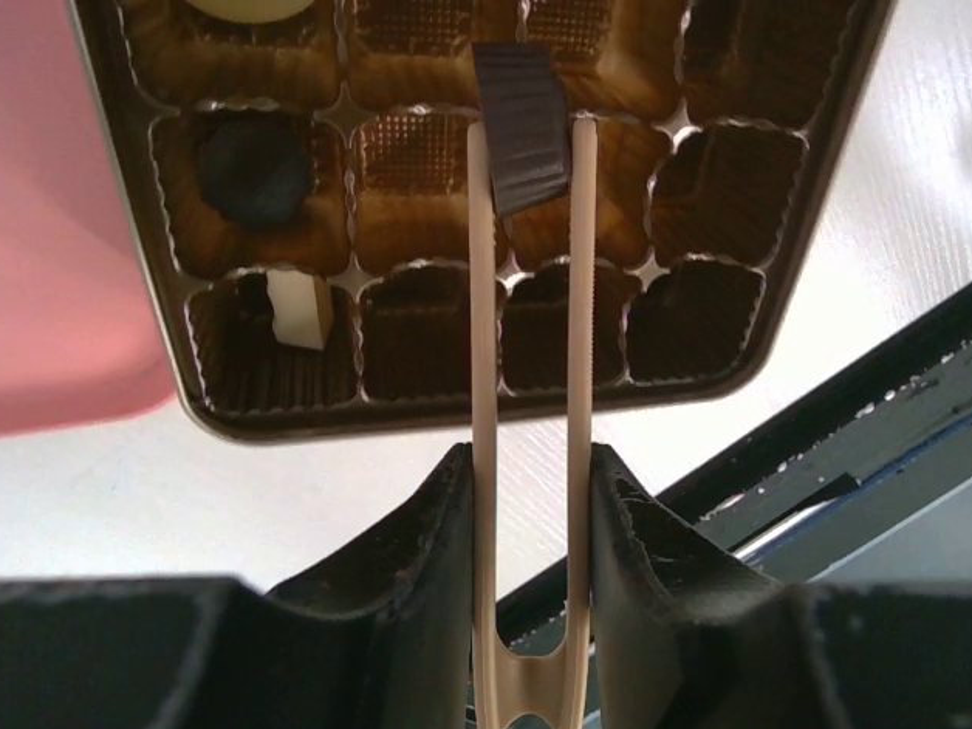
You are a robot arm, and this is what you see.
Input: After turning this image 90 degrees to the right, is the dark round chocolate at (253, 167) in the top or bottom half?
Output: top
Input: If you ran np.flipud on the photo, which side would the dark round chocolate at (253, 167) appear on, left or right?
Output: left
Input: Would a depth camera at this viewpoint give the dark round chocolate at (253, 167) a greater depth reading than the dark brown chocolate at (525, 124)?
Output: yes
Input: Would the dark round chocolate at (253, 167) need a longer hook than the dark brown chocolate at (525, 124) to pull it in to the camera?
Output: yes
